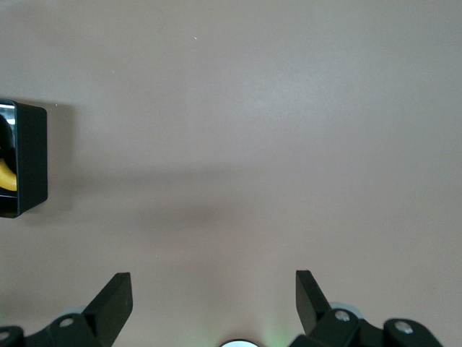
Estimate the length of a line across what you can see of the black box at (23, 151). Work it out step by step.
True span ≈ 22.2 cm
Edges: (23, 104), (23, 212)
Span in pixels = 212 − 104 = 108 px
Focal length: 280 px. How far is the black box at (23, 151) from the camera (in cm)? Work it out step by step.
Distance from the camera = focal length × true span ÷ span in pixels = 280 × 22.2 ÷ 108 = 57.6 cm
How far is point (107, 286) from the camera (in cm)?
14.1
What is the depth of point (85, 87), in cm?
62.6
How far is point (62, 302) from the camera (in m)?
0.724
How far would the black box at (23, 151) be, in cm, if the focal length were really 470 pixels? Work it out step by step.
Distance from the camera = focal length × true span ÷ span in pixels = 470 × 22.2 ÷ 108 = 96.6 cm
